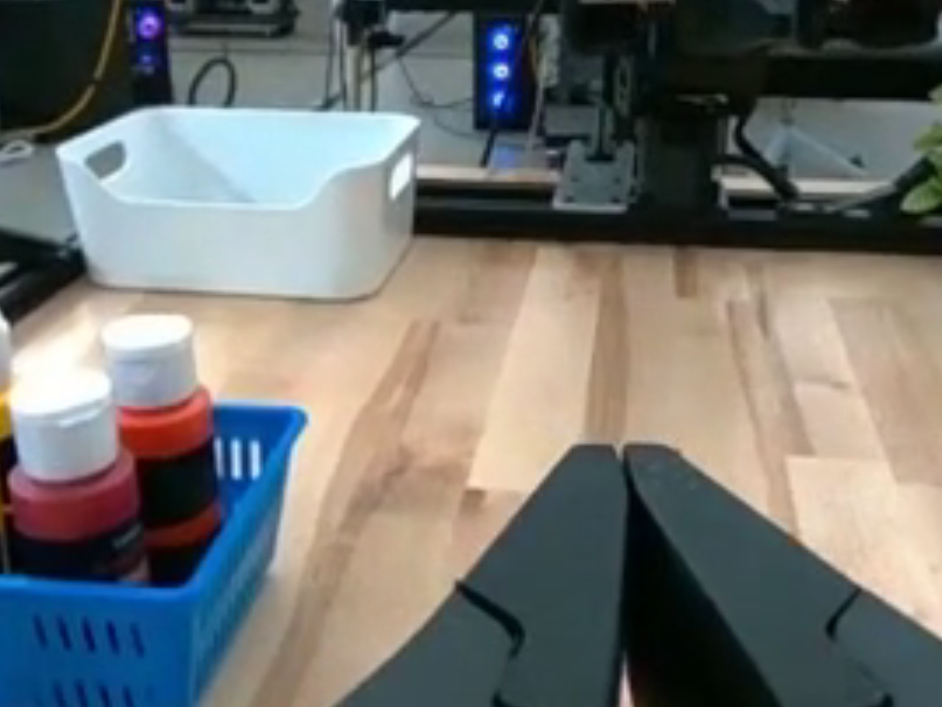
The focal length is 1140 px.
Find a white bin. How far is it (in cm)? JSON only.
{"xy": [278, 232], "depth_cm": 63.9}
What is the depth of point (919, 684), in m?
0.062
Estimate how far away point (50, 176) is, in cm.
410.4
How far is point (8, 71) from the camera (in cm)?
443.3
